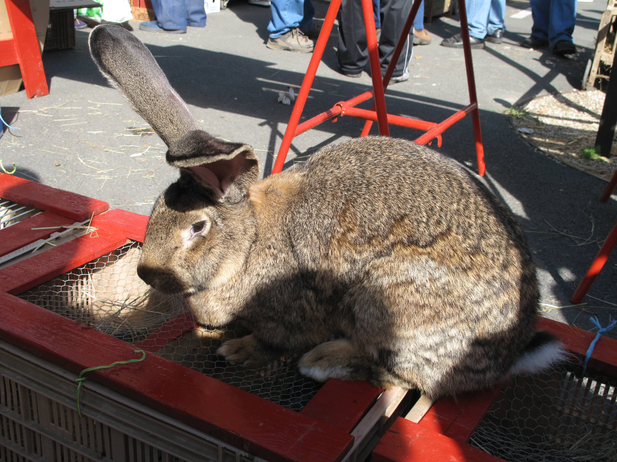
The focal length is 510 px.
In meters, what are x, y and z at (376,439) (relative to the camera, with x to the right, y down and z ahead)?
(0.24, 0.75, 1.82)

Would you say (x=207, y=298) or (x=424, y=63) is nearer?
(x=207, y=298)

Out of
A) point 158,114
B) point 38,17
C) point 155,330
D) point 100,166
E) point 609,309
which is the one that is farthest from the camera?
point 38,17

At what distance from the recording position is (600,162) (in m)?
4.80

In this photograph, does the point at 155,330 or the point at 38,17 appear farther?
the point at 38,17

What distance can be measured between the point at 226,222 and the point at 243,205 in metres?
0.09

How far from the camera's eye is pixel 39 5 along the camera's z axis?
18.1 feet

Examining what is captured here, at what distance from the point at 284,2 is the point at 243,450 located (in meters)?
7.33

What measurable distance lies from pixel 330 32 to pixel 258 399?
2.28 metres

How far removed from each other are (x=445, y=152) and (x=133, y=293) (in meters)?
3.46

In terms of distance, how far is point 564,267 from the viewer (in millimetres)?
3334

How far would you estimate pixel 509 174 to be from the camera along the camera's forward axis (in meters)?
4.54

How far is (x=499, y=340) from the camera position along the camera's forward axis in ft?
6.06

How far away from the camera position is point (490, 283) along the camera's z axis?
5.93 feet

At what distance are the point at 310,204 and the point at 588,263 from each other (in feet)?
7.54

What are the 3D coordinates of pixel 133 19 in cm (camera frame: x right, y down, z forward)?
(-304, -369, 886)

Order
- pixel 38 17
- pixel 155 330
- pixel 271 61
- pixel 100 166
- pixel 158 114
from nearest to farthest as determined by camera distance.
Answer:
1. pixel 158 114
2. pixel 155 330
3. pixel 100 166
4. pixel 38 17
5. pixel 271 61

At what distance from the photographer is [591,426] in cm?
208

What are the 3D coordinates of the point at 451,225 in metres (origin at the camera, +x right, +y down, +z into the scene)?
(0.52, -0.02, 1.85)

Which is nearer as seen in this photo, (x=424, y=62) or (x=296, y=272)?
(x=296, y=272)

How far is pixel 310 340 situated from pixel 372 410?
0.41m

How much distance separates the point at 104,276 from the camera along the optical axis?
8.41 ft

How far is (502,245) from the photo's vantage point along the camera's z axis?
187cm
